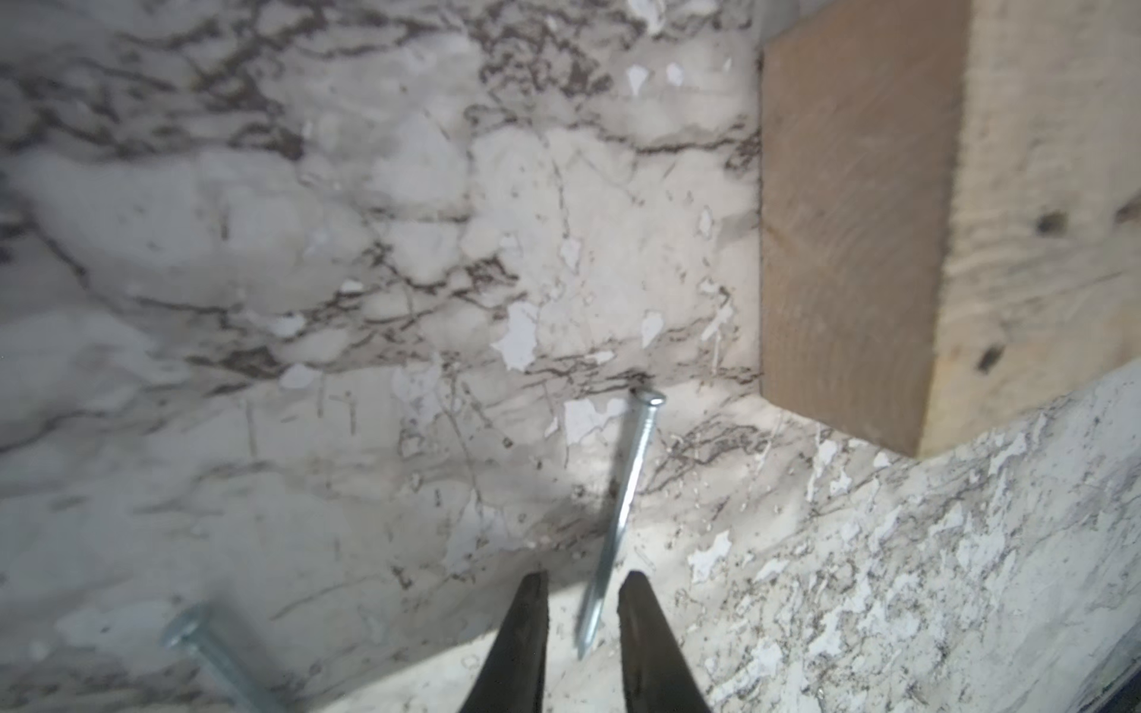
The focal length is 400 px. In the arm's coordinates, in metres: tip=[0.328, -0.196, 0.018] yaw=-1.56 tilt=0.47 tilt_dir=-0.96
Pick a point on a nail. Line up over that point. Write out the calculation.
Nail: pixel (627, 489)
Going straight down, the gripper lands at: (568, 574)
Gap right in the picture ≈ 0.015 m
Gap up in the picture ≈ 0.020 m
Picture right, in the arm's axes = (cos(yaw), sin(yaw)) = (cos(-1.56), sin(-1.56)) = (0.011, -1.000)
Picture up, in the arm's axes = (-sin(yaw), cos(yaw)) = (1.000, 0.011)
Move = gap right · picture right + gap up · picture up = 0.015 · (0.011, -1.000) + 0.020 · (1.000, 0.011) = (0.020, -0.015) m
New position = tip + move = (0.328, -0.196) + (0.020, -0.015) = (0.348, -0.211) m
Distance to move = √(0.020² + (-0.015)²) = 0.025 m
Lined up to begin with (within 0.02 m)? 0.025 ≥ 0.02, so no
